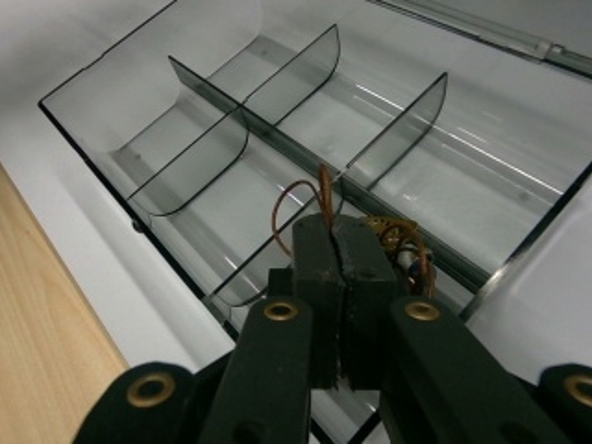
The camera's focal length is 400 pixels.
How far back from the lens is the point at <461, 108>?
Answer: 17.2 cm.
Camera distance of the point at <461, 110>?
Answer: 17.1 cm.
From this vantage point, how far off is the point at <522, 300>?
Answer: 13.1 cm.
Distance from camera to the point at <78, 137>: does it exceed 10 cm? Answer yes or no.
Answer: Yes.
